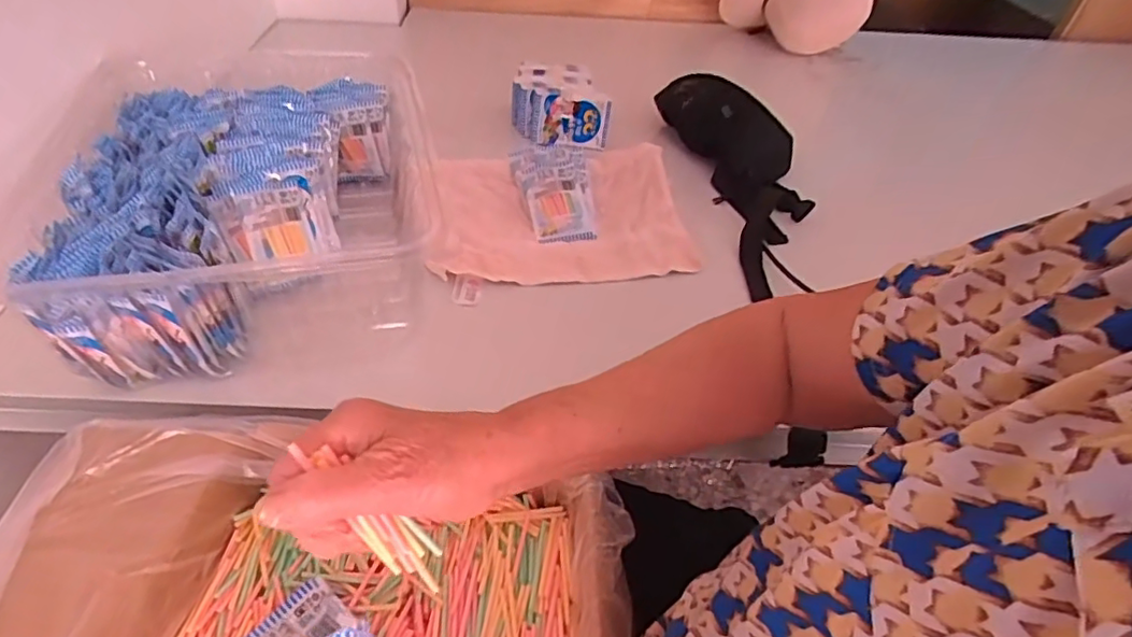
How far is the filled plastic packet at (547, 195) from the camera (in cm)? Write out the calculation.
Edges: (553, 146), (553, 242)
True size ≈ 11.5 cm
Size in the image = 242 - 146 = 96 px
Focal length ≈ 610 px
Distance = focal length · true size / size in the image = 610 · 11.5 / 96 = 73.1 cm
